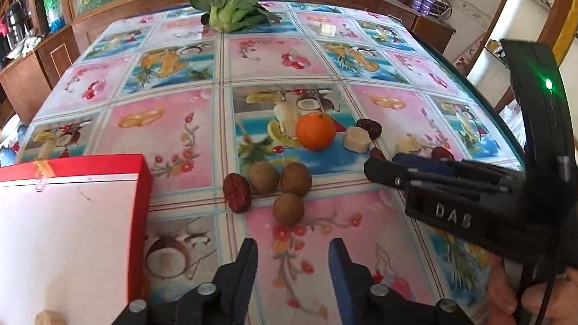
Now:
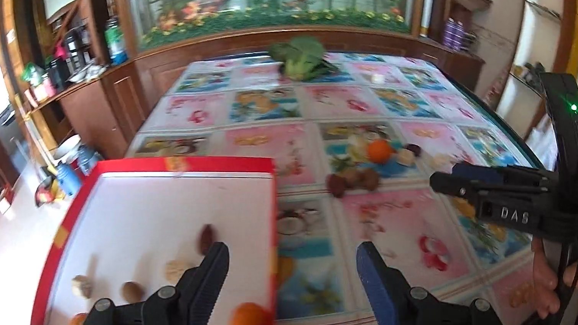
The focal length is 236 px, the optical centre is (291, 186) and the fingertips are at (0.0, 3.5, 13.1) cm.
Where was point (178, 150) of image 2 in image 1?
[61, 141]
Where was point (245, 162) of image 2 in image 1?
[110, 160]
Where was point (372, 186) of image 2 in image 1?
[300, 191]
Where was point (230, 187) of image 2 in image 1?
[96, 197]
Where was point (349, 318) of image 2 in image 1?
out of view
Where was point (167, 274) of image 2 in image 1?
out of view
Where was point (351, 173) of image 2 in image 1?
[264, 169]
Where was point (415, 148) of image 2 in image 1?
[372, 125]
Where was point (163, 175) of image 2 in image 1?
[32, 184]
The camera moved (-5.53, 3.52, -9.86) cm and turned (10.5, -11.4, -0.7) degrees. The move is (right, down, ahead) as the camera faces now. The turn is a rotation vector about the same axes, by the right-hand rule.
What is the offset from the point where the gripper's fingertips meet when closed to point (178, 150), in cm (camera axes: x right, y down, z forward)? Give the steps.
Same point in image 1: (61, 141)
Lens distortion: too large to triangulate
Depth ≈ 32.0 cm
Right of the camera ≈ -16.8 cm
Down from the camera ≈ -5.4 cm
Offset = (right, down, depth) - fingertips = (-16.8, -5.4, 32.0) - (0.0, 3.5, 13.1) = (-16.8, -8.9, 18.9) cm
Between the fingers? no
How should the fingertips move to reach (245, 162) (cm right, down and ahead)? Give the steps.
Same point in image 1: (110, 160)
Lens distortion: too large to triangulate
Depth ≈ 26.5 cm
Right of the camera = (x - centre x) * depth / focal length = (245 - 291) * 26.5 / 236 = -5.2 cm
Down from the camera = (y - centre y) * depth / focal length = (162 - 186) * 26.5 / 236 = -2.7 cm
Offset = (right, down, depth) - fingertips = (-5.2, -2.7, 26.5) - (0.0, 3.5, 13.1) = (-5.2, -6.2, 13.4) cm
Between the fingers? no
